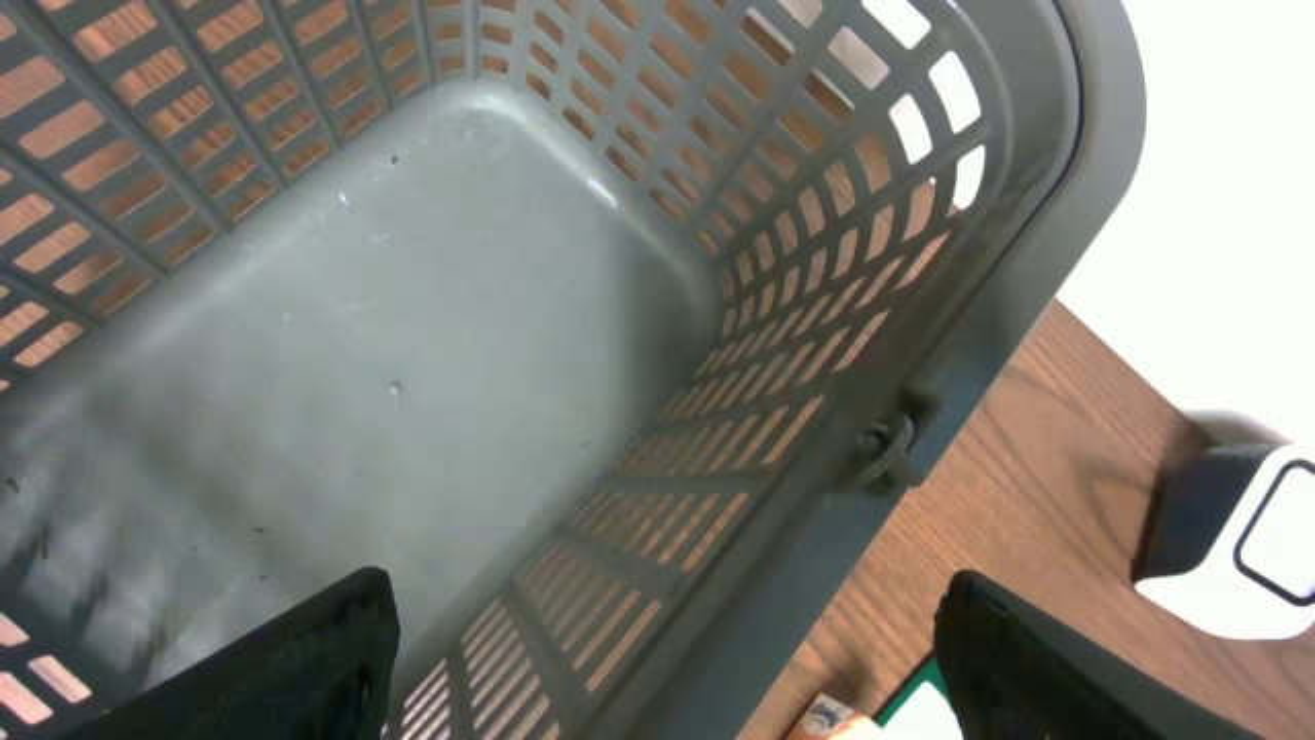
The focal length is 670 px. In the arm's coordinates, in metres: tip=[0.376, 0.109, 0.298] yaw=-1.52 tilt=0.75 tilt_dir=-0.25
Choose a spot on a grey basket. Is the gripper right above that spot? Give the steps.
Grey basket: pixel (504, 366)
Spot straight below the gripper: (523, 561)
Offset right in the image ≈ -0.017 m
Offset up in the image ≈ 0.106 m
Image right, in the arm's axes = (cos(yaw), sin(yaw)) = (cos(-1.52), sin(-1.52)) = (0.051, -0.999)
Image up, in the arm's axes = (-sin(yaw), cos(yaw)) = (0.999, 0.051)
Move = offset right * image right + offset up * image up = -0.017 * (0.051, -0.999) + 0.106 * (0.999, 0.051) = (0.105, 0.022) m
Target = tip + move = (0.376, 0.109) + (0.105, 0.022) = (0.481, 0.131) m
Length of the move = sqrt(0.105^2 + 0.022^2) = 0.107 m
Lined up (within 0.02 m)? 0.107 >= 0.02, so no
